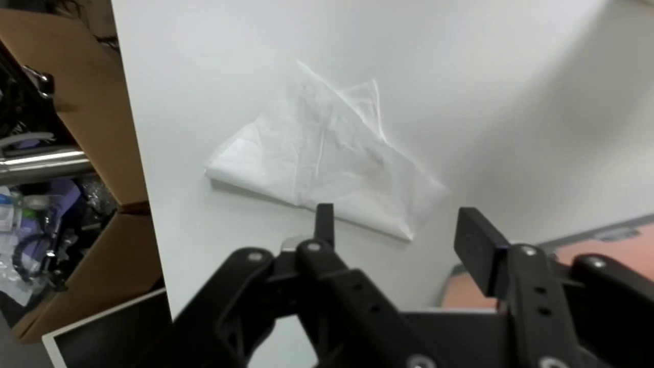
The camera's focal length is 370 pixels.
Of the two, the cardboard box at <101, 112> and the spot at <148, 100>, the one nearest the camera is the spot at <148, 100>.
From the camera's viewpoint, the closer of the spot at <488, 212> and the spot at <118, 227> is the spot at <488, 212>.
Taking the spot at <167, 190> as the reference, the spot at <99, 166> is farther away by 0.44 m.
The cardboard box at <101, 112> and the spot at <99, 166> sit about 0.22 m from each other.
A straight line from the spot at <488, 212> to the spot at <167, 190> would be 0.36 m long.
A string stretched from the spot at <364, 334> to the spot at <148, 100> would measure 0.47 m.
Of the spot at <364, 334> and the spot at <19, 30>, the more distant from the viewpoint is the spot at <19, 30>.
Going straight from the spot at <118, 227> to the spot at <19, 30> covers 0.63 m.
